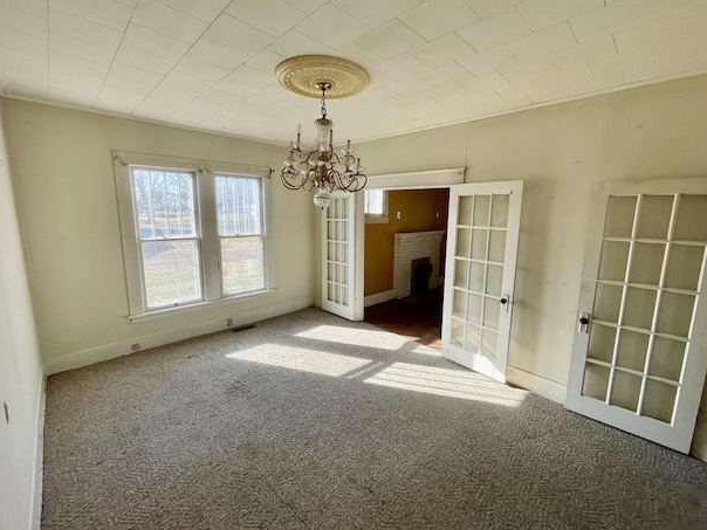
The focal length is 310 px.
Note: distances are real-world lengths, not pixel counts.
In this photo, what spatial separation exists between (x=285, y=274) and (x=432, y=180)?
277 cm

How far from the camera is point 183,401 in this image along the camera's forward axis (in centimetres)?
283

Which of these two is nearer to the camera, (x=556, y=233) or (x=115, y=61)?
(x=115, y=61)

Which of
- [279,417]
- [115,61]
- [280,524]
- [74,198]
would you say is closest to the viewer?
[280,524]

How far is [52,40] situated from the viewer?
1.84 m

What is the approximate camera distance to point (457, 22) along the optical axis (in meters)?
1.57

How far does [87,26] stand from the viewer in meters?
1.69

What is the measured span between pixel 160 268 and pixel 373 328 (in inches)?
115

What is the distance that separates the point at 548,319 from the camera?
287 centimetres

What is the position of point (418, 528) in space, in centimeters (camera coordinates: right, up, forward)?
(36, -144, 171)

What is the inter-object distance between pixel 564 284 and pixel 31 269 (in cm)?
500

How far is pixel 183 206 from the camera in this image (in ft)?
13.0

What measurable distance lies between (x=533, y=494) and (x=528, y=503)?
0.09 meters

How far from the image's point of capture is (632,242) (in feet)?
7.59

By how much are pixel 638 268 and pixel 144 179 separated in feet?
16.2

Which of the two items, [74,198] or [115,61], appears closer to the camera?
[115,61]

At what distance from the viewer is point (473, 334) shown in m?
3.43

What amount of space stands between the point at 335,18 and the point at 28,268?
141 inches

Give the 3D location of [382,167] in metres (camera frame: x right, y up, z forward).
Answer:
(0.40, 1.34, 4.21)

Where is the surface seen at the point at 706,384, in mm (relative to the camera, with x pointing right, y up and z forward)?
(2502, -843, 2146)

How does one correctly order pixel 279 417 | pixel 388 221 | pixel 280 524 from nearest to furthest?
1. pixel 280 524
2. pixel 279 417
3. pixel 388 221

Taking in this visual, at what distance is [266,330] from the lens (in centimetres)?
444
